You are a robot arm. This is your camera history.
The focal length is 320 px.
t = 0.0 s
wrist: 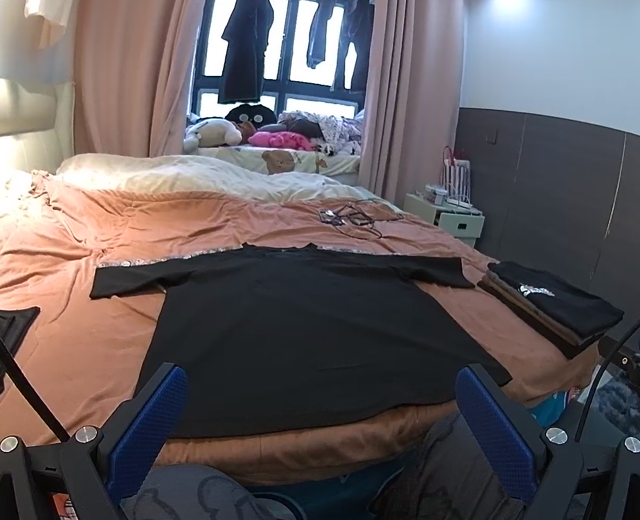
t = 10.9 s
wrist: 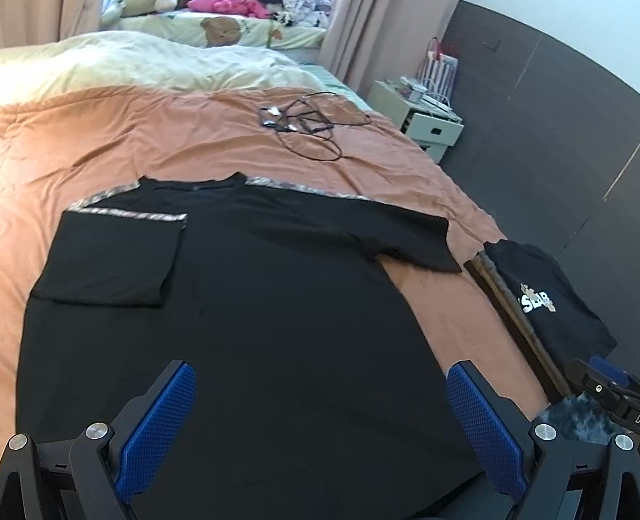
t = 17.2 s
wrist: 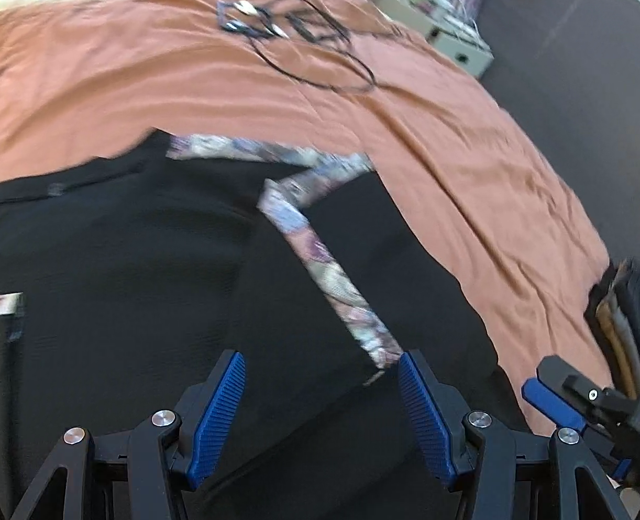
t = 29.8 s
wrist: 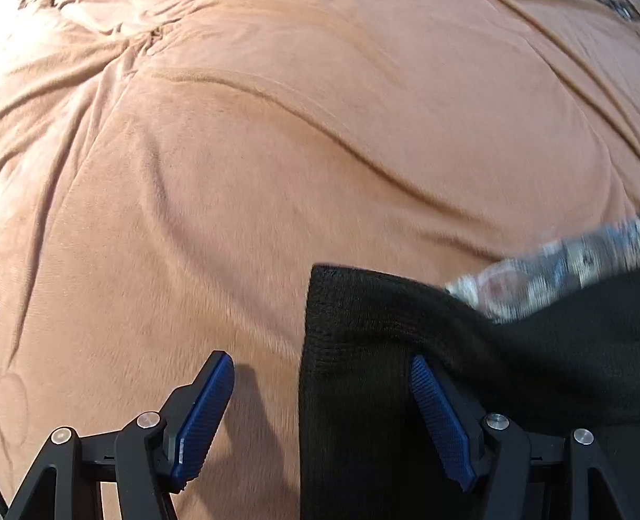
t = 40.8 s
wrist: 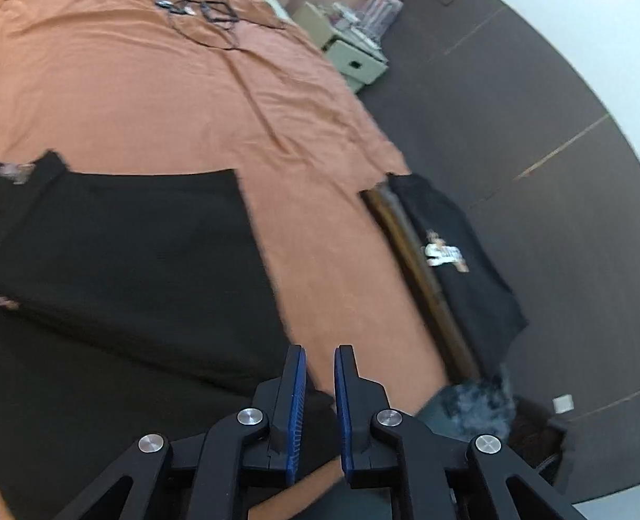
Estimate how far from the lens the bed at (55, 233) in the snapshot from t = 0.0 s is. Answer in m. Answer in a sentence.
Measured from the camera, the bed at (55, 233) in the snapshot from t = 0.0 s is 0.696 meters away.
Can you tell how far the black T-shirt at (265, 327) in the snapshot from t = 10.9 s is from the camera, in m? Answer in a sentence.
The camera is separated from the black T-shirt at (265, 327) in the snapshot from t = 10.9 s by 0.400 meters.
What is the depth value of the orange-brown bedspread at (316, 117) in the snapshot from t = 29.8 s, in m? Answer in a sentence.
The estimated depth of the orange-brown bedspread at (316, 117) in the snapshot from t = 29.8 s from the camera is 0.169 meters.
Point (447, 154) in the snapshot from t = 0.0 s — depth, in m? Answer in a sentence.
The range from the camera to point (447, 154) in the snapshot from t = 0.0 s is 1.998 meters.
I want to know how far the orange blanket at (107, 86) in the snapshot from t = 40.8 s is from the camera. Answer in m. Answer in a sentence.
The z-distance from the camera to the orange blanket at (107, 86) in the snapshot from t = 40.8 s is 0.307 meters.
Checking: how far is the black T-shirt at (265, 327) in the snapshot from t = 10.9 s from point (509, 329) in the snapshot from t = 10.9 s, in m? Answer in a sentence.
Going straight from the black T-shirt at (265, 327) in the snapshot from t = 10.9 s to point (509, 329) in the snapshot from t = 10.9 s covers 0.448 meters.
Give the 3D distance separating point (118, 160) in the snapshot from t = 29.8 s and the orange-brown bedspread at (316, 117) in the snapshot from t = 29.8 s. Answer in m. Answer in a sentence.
Going straight from point (118, 160) in the snapshot from t = 29.8 s to the orange-brown bedspread at (316, 117) in the snapshot from t = 29.8 s covers 0.139 meters.
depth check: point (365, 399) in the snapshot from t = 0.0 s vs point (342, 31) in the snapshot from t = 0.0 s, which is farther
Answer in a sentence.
Out of point (365, 399) in the snapshot from t = 0.0 s and point (342, 31) in the snapshot from t = 0.0 s, the one further from the camera is point (342, 31) in the snapshot from t = 0.0 s.
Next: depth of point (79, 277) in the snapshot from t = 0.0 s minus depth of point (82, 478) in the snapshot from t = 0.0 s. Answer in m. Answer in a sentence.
With point (82, 478) in the snapshot from t = 0.0 s set to zero depth, point (79, 277) in the snapshot from t = 0.0 s sits at 0.563 meters.
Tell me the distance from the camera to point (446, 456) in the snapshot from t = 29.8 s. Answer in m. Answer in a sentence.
The distance between the camera and point (446, 456) in the snapshot from t = 29.8 s comes out to 0.071 meters.
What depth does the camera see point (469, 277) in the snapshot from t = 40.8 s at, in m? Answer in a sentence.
Seen from the camera, point (469, 277) in the snapshot from t = 40.8 s lies at a depth of 0.484 meters.
